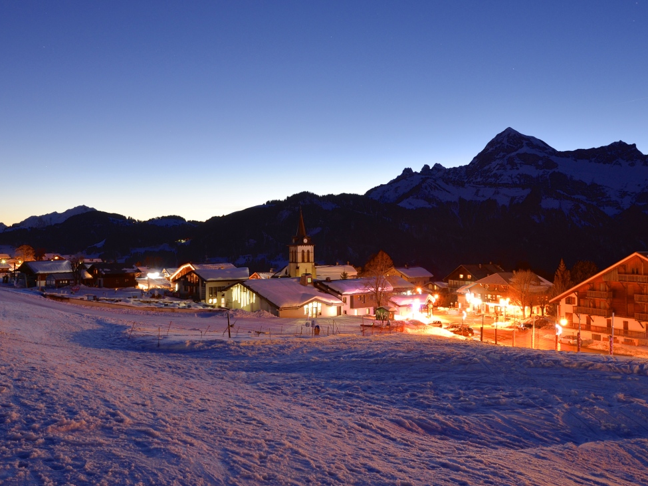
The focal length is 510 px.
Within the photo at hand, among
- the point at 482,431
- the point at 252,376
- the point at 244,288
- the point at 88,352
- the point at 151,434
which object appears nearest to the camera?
the point at 151,434

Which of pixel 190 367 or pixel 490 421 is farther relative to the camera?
pixel 190 367

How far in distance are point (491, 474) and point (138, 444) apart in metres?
6.11

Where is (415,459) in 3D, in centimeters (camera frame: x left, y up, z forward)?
(-162, -390, 942)

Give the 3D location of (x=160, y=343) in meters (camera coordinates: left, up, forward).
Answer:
(8.67, -5.30, 26.54)

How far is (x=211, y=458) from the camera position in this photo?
8.64 m

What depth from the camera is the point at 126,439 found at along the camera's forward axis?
367 inches

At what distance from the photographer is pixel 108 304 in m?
57.0

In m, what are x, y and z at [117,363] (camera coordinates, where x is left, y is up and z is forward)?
(7.85, -4.56, 18.99)

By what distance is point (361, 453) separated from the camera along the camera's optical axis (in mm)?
9602

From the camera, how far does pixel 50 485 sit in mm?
7093

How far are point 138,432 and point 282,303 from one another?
52677 millimetres

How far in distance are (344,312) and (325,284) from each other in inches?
280

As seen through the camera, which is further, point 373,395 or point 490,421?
point 373,395

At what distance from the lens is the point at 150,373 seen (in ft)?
55.9

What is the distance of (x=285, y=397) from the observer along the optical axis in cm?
1447

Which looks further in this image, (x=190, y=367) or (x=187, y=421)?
(x=190, y=367)

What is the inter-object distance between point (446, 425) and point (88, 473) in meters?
7.75

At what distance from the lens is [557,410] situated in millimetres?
13246

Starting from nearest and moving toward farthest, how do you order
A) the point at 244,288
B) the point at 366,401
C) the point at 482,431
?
the point at 482,431 < the point at 366,401 < the point at 244,288

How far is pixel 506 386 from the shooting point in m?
16.1

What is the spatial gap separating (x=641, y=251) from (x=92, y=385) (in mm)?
48627

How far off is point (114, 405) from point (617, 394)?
43.5ft
